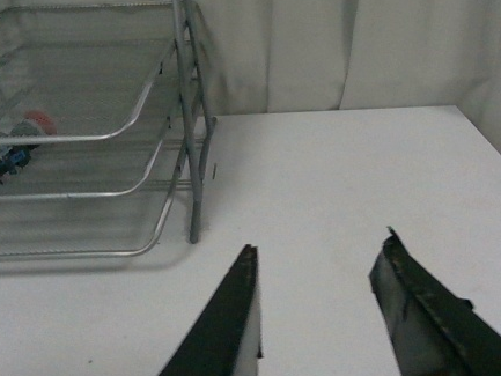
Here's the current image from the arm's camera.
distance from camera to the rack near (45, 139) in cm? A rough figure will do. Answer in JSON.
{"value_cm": 37}
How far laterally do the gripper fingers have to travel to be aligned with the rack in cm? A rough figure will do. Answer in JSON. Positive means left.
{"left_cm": 18}
